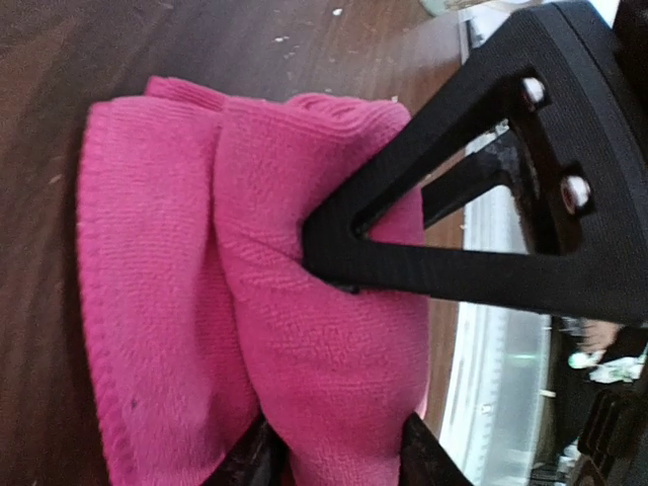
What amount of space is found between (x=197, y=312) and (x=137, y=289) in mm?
17

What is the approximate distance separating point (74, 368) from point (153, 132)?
0.207 feet

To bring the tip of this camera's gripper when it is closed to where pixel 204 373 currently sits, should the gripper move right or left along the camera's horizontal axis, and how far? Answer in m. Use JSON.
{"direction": "left", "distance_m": 0.035}

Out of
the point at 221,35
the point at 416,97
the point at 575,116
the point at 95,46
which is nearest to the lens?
the point at 575,116

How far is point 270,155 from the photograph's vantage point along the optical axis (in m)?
0.074

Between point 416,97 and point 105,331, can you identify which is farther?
point 416,97

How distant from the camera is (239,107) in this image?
0.074 metres

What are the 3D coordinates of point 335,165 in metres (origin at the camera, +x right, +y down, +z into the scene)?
(0.001, -0.020, 0.074)

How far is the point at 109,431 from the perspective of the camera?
0.061 metres

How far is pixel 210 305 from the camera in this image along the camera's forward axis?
0.085m

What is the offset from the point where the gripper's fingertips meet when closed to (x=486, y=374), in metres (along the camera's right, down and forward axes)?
(0.138, 0.056, 0.181)

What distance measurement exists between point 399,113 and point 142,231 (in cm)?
6.7

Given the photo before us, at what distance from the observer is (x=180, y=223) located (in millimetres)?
79

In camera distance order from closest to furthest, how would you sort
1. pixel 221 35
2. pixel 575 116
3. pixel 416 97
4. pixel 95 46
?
1. pixel 575 116
2. pixel 95 46
3. pixel 221 35
4. pixel 416 97

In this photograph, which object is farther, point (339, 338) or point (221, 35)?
point (221, 35)

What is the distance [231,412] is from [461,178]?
0.326ft

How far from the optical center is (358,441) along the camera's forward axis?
7.8 centimetres

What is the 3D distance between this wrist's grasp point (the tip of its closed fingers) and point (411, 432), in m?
0.026

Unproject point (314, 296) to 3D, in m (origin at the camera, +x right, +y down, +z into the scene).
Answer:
(-0.004, 0.010, 0.077)

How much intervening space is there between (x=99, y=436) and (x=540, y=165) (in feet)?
0.398

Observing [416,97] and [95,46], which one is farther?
[416,97]

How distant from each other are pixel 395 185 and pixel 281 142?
27mm

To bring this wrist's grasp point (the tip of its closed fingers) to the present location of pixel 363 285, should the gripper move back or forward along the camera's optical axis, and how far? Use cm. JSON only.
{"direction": "back", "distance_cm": 1.9}

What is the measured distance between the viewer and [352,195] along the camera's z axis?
76mm

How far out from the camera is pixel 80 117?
6.9 centimetres

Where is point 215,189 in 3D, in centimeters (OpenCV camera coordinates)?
(-3.0, -1.6, 8.2)

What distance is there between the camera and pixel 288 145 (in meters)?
0.072
